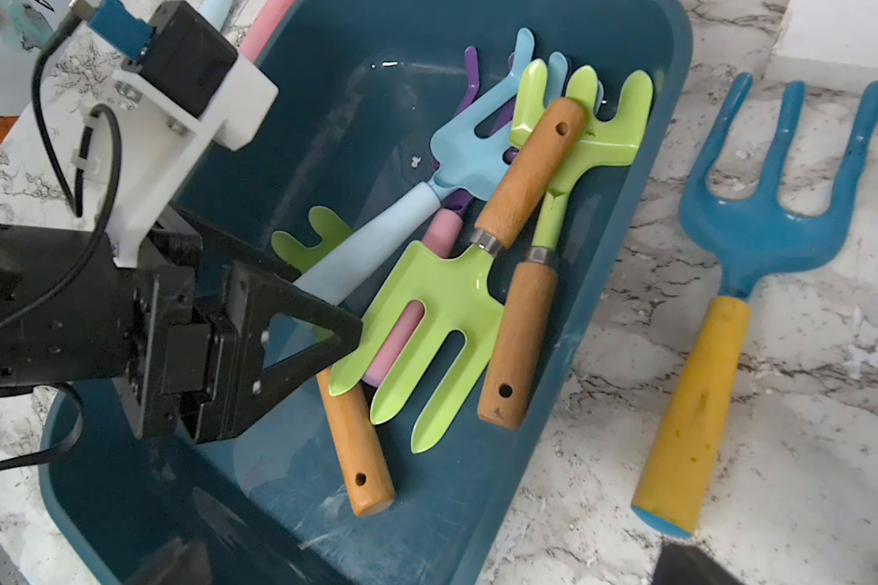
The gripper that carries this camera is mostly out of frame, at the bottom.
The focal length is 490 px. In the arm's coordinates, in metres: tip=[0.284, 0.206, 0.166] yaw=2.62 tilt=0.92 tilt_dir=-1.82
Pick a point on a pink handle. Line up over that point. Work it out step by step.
Pink handle: at (444, 229)
Going straight down, the gripper lands at: (527, 551)
Gap right in the picture ≈ -0.027 m
Gap up in the picture ≈ 0.145 m
Picture right, in the arm's axes = (cos(yaw), sin(yaw)) = (cos(2.62), sin(2.62)) = (-0.867, 0.498)
Picture up, in the arm's axes = (-sin(yaw), cos(yaw)) = (-0.498, -0.867)
Move = gap right × picture right + gap up × picture up = -0.027 × (-0.867, 0.498) + 0.145 × (-0.498, -0.867) = (-0.049, -0.139) m
Goal = tip + move = (0.284, 0.206) + (-0.049, -0.139) = (0.235, 0.067) m
Length of the move = √((-0.049)² + (-0.139)²) = 0.147 m
Lined up before the move (within 0.02 m)? 0.147 ≥ 0.02, so no
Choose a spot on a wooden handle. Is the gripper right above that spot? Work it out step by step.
Wooden handle: at (551, 141)
Going straight down, the gripper lands at: (527, 551)
Gap right in the picture ≈ 0.033 m
Gap up in the picture ≈ 0.178 m
Picture right, in the arm's axes = (cos(yaw), sin(yaw)) = (cos(2.62), sin(2.62)) = (-0.867, 0.498)
Picture up, in the arm's axes = (-sin(yaw), cos(yaw)) = (-0.498, -0.867)
Move = gap right × picture right + gap up × picture up = 0.033 × (-0.867, 0.498) + 0.178 × (-0.498, -0.867) = (-0.117, -0.138) m
Goal = tip + move = (0.284, 0.206) + (-0.117, -0.138) = (0.167, 0.068) m
Length of the move = √((-0.117)² + (-0.138)²) = 0.181 m
Lined up (within 0.02 m)? 0.181 ≥ 0.02, so no
